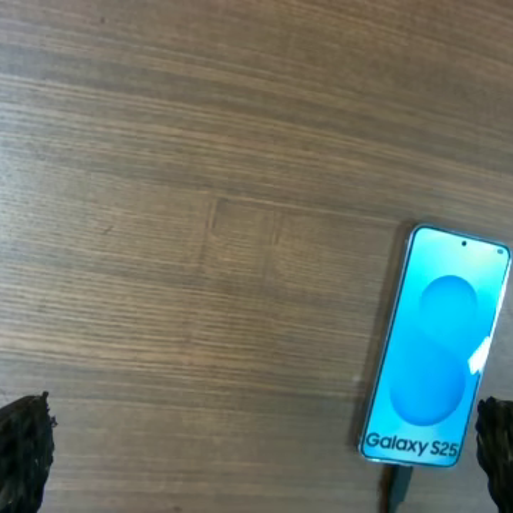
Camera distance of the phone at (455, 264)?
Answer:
Around 11.0 in.
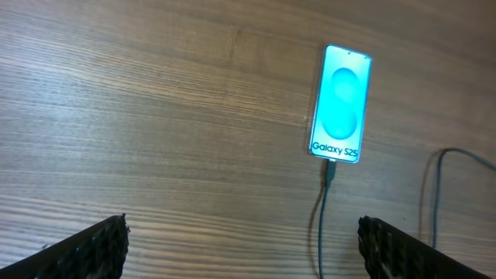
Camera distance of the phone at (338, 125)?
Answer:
Around 12.7 in.
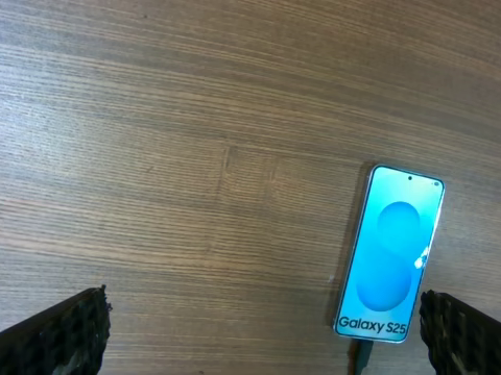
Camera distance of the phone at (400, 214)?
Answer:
Around 11.1 in.
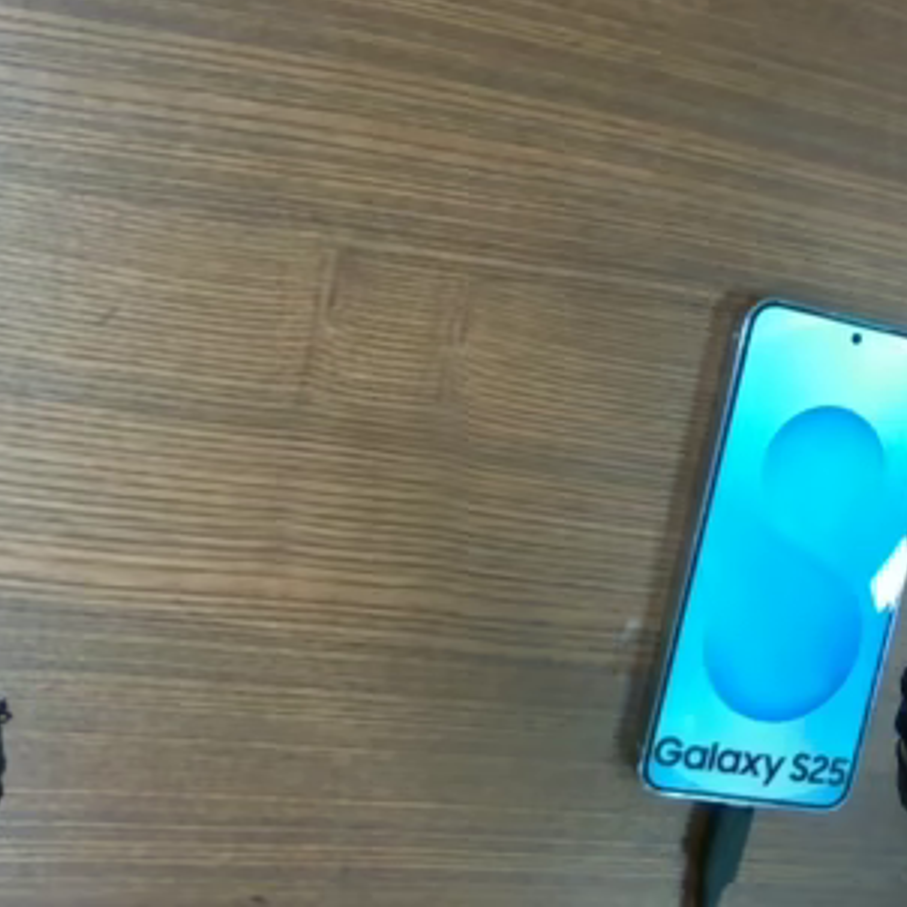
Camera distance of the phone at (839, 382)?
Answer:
Around 11.1 in.
